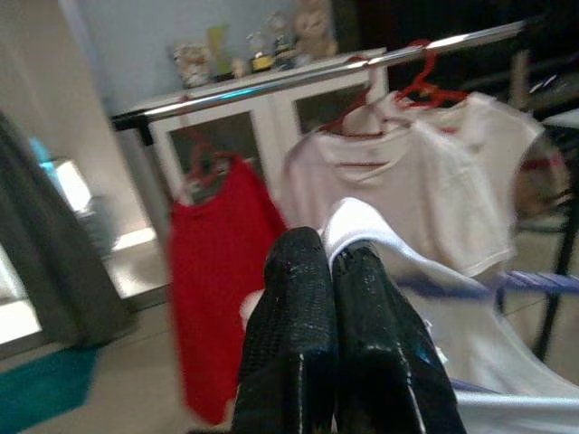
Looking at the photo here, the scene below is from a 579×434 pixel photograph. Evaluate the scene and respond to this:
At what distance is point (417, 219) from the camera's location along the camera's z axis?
25.63 inches

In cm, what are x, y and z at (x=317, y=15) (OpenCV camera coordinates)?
(8.3, -70.2, 125.5)

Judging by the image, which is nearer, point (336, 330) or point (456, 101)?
point (336, 330)

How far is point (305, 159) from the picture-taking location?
0.713 m

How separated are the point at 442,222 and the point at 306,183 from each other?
26.7 cm

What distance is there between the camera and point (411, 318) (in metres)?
0.066

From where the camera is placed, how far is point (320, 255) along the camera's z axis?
7.8 cm

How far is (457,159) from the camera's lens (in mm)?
581

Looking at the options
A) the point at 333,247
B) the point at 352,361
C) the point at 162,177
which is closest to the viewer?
the point at 352,361

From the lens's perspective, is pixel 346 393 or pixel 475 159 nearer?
pixel 346 393

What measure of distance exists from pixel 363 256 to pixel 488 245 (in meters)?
0.599

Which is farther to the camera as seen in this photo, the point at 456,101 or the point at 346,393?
the point at 456,101

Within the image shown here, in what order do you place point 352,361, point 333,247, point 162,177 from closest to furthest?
point 352,361 < point 333,247 < point 162,177

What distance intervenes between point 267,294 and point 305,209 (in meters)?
0.685

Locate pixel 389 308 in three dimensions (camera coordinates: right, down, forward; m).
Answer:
(0.017, 0.016, 0.065)

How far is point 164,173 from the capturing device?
0.580 m

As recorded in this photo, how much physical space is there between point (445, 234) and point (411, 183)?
0.338 ft

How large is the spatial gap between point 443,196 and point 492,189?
0.089 metres

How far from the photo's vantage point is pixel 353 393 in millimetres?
61

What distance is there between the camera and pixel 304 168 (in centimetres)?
72.0

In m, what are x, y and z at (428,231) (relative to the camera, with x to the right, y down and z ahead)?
(0.240, 0.025, 0.650)

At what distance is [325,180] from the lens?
70.9 centimetres

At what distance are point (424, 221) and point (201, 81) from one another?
2.986 ft
